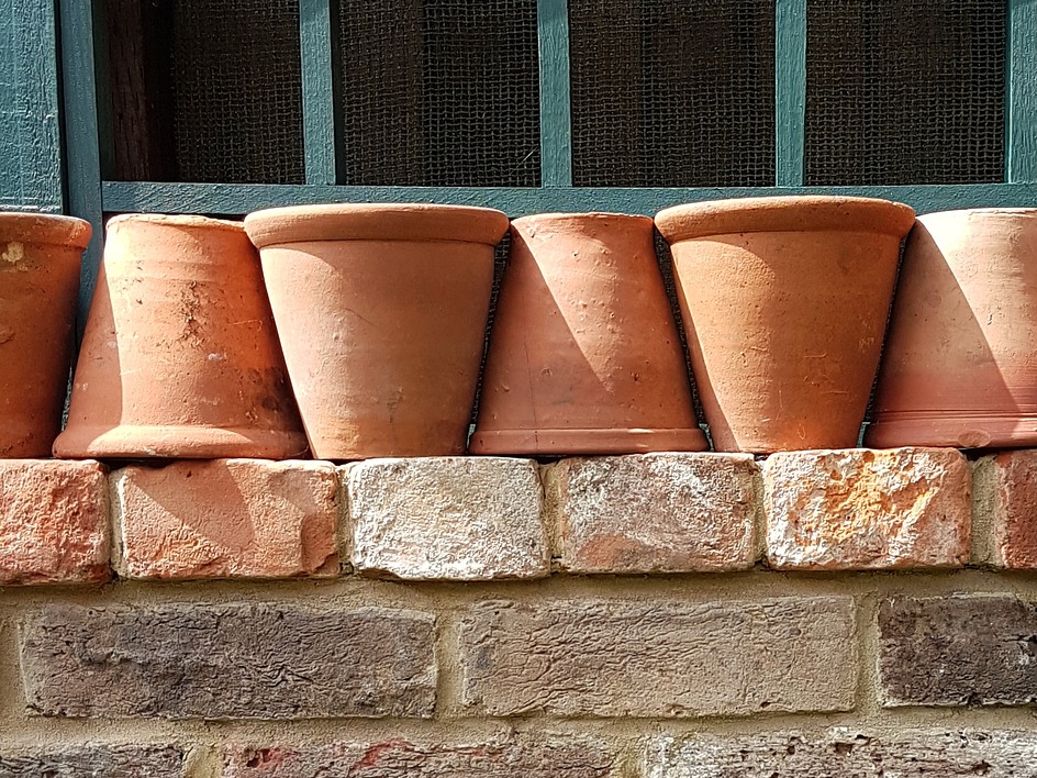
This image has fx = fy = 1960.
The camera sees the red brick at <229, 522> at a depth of 40 inches.
